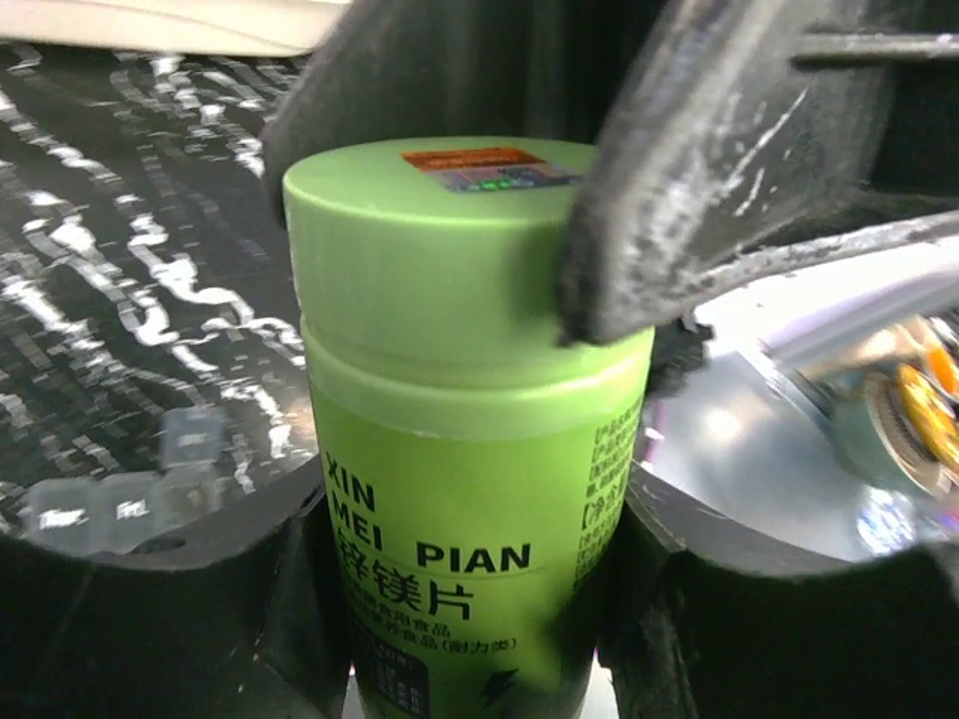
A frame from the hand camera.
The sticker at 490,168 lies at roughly 0.08 m from the camera.
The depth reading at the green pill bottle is 0.08 m.
